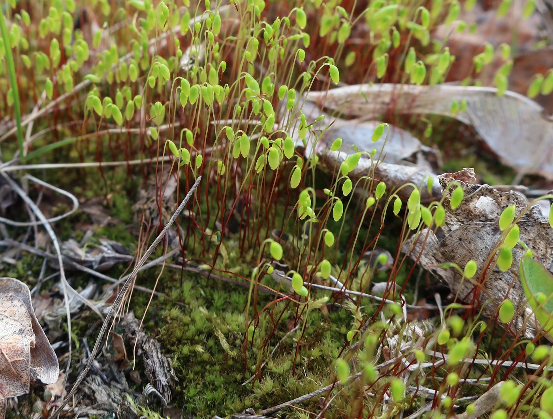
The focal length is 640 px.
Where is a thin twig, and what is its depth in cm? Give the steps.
Position in the image: (357, 293)
Opposite edges: (274, 272), (435, 308)
Span in the image = sqrt((435 - 274)^2 + (308 - 272)^2) = 165 px
Physical span ≈ 2.5 cm
Depth = focal length * physical span / span in the image = 640 * 2.5 / 165 = 9.7 cm
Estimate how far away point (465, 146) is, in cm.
14.0
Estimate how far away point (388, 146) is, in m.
0.12
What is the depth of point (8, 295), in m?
0.09
